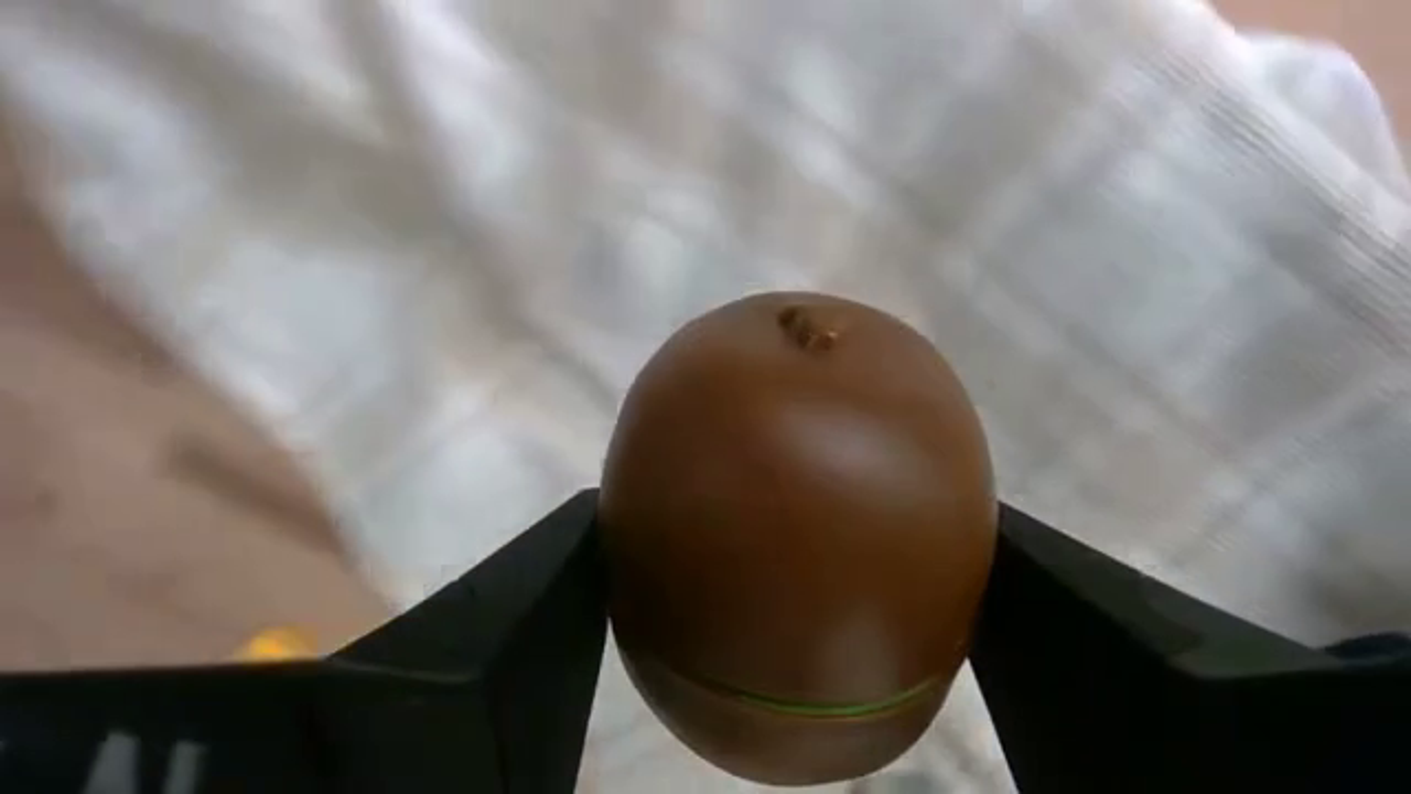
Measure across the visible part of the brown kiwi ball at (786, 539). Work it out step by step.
Physical span ≈ 4.6 cm
Edges: (602, 539), (995, 539)
Span in pixels = 995 - 602 = 393 px
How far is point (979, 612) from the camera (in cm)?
8.6
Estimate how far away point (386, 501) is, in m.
0.223
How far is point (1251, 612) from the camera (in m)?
0.163
